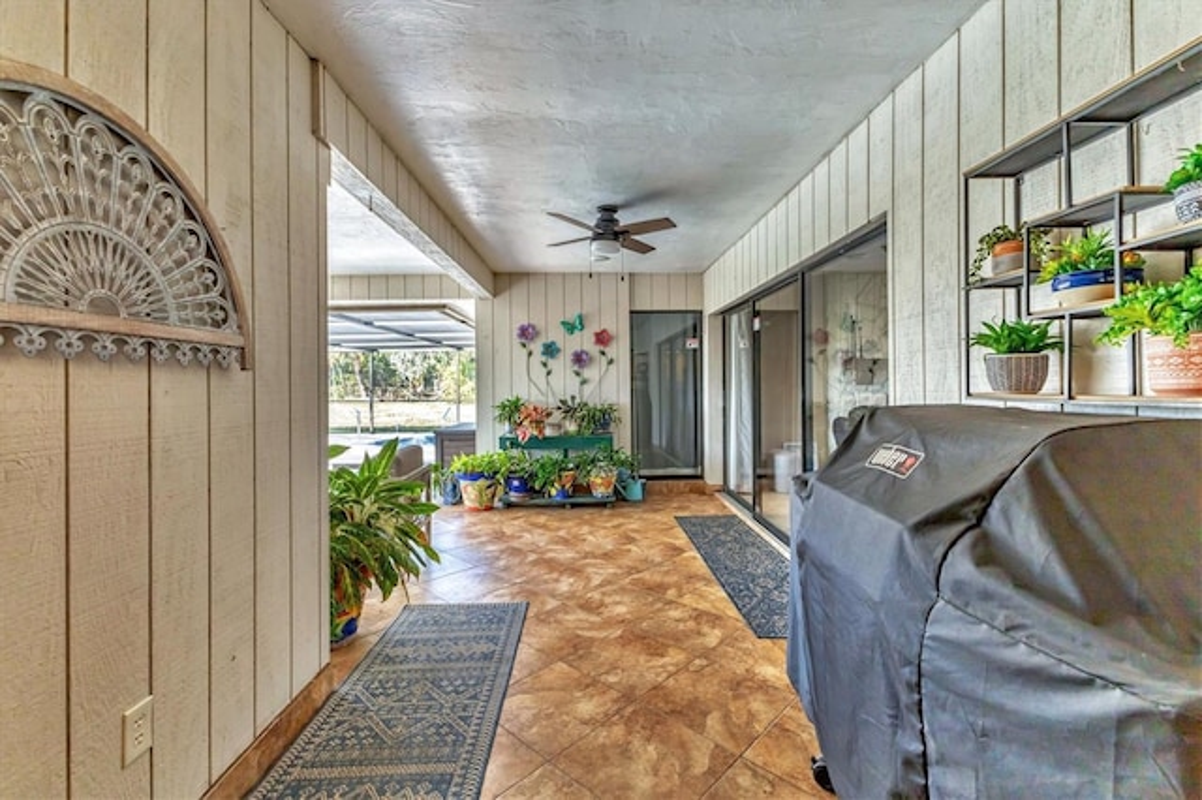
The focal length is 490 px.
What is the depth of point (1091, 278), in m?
1.262
